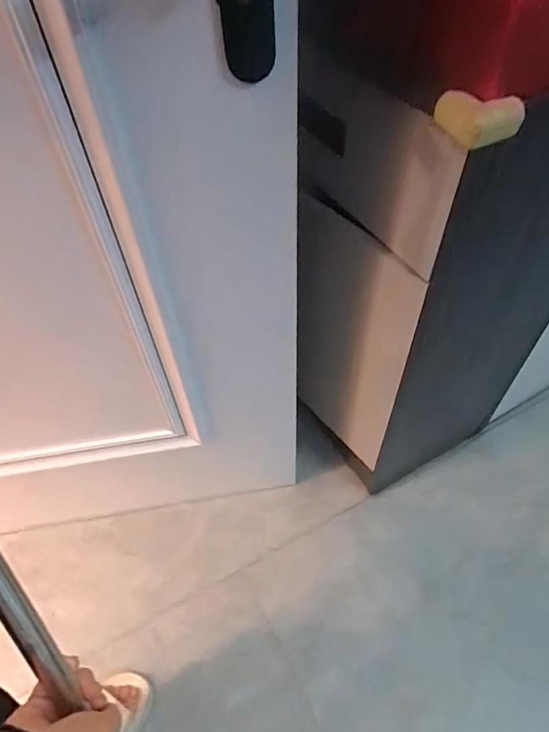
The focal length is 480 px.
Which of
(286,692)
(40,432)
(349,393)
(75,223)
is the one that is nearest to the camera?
(75,223)

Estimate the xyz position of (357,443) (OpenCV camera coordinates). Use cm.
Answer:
(19.2, 18.1, 112.0)

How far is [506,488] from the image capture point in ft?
3.800

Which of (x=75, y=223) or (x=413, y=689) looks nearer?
(x=75, y=223)

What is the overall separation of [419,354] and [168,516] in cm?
66.4

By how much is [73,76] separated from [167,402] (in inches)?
19.78

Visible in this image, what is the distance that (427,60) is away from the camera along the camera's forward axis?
41.0cm

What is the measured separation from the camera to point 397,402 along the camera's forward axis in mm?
1034

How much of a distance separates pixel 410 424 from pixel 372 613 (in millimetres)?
398

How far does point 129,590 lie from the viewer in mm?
1016

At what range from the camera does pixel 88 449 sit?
867 millimetres

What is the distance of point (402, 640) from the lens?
3.132 ft

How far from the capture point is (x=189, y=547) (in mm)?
1067

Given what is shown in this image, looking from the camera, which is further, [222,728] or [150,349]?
[222,728]

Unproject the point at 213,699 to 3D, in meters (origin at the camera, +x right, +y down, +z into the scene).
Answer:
(-0.113, 0.620, 0.896)

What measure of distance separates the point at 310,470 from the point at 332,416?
154 mm

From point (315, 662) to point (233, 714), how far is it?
17.5cm

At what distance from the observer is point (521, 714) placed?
34.67 inches

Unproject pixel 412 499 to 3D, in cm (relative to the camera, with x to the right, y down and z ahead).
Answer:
(32.1, 31.2, 112.4)

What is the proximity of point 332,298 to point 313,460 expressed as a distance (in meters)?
0.449

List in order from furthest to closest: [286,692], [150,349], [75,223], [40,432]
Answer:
1. [286,692]
2. [40,432]
3. [150,349]
4. [75,223]

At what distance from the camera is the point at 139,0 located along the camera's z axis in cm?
35.3

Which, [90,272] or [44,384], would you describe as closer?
[90,272]
